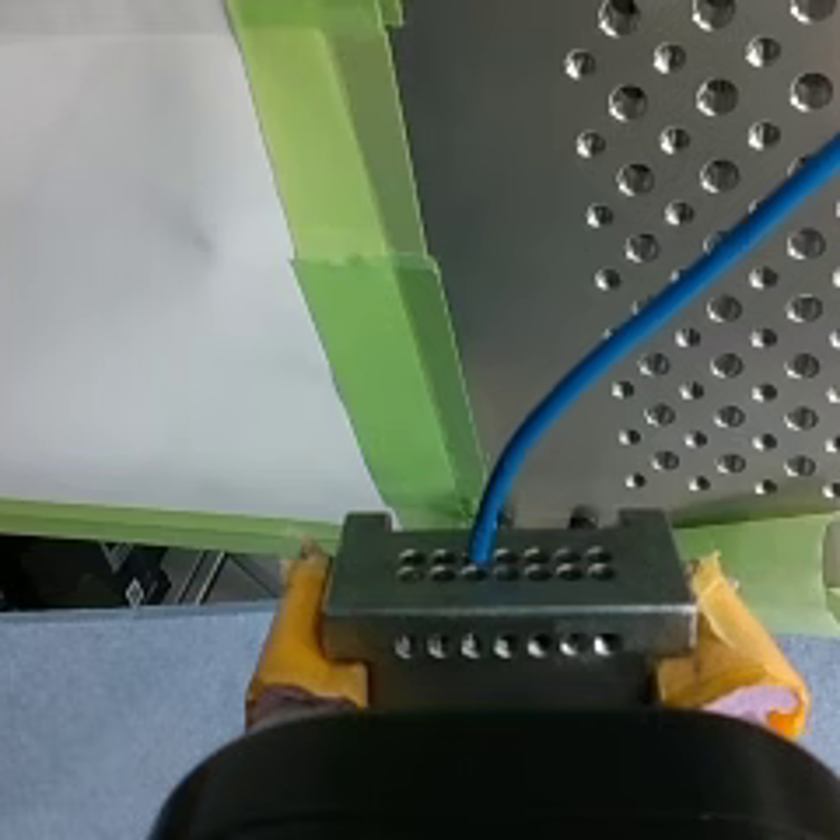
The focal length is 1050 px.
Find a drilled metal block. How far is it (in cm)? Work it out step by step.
Position in the image: (579, 596)
Opposite edges: (330, 589), (683, 585)
Size in pixels = √((683 − 330)² + (589 − 585)²) = 353 px
Real size ≈ 4.0 cm
Distance = focal length × real size / size in pixels = 1050 × 4.0 / 353 = 11.9 cm
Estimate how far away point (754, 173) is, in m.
0.251
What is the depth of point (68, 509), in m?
0.445
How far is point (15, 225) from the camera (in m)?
0.333
